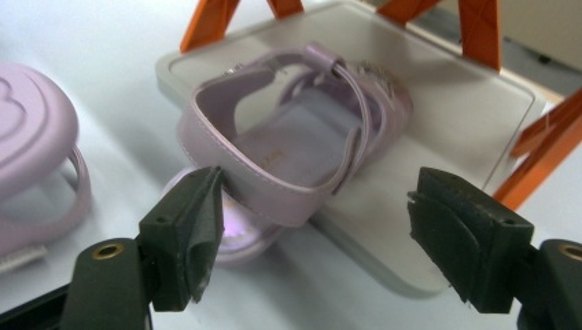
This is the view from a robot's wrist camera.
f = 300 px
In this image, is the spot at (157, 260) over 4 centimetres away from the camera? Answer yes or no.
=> Yes.
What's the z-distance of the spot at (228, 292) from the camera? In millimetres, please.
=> Around 139 millimetres.
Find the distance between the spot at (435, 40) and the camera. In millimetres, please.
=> That's 320 millimetres.
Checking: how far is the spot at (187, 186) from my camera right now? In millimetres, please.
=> 84 millimetres from the camera.
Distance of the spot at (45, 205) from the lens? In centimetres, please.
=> 15.3 centimetres from the camera.
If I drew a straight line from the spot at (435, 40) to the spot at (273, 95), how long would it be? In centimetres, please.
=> That's roughly 21.4 centimetres.
